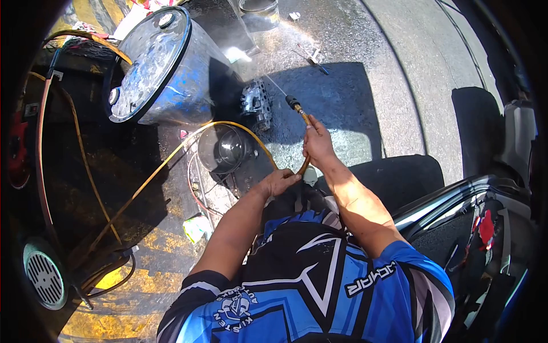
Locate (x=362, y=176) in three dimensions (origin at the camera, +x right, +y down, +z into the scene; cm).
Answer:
(71.2, -2.7, 129.9)

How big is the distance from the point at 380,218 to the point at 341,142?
3.385 feet

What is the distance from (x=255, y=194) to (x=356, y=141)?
3.510 ft

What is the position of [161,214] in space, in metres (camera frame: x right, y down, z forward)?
(-0.785, 0.247, 1.026)

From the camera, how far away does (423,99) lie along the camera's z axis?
1.07m

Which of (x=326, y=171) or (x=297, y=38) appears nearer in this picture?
(x=326, y=171)

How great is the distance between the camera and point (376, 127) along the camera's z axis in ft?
3.99

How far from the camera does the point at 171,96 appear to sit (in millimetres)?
534

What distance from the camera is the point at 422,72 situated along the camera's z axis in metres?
1.04

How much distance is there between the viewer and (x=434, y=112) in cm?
107.3

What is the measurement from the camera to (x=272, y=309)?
0.17m

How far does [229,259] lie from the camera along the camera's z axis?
0.29m

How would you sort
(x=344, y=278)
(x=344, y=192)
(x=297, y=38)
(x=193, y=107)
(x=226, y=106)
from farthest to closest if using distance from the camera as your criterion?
(x=297, y=38) > (x=226, y=106) > (x=193, y=107) > (x=344, y=192) > (x=344, y=278)

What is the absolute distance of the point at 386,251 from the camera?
9.66 inches

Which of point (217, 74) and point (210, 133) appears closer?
point (217, 74)

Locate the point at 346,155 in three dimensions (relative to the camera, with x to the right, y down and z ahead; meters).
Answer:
(0.551, -0.181, 1.261)

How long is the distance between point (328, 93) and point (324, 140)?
1028mm

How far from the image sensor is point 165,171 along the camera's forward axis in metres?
1.13

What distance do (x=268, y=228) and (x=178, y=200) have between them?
3.405 feet

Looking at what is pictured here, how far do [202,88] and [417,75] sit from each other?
6.118ft

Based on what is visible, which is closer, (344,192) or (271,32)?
(344,192)

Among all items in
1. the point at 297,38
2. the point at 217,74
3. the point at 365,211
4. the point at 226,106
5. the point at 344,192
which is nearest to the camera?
the point at 365,211

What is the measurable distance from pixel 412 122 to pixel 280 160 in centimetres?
124.7
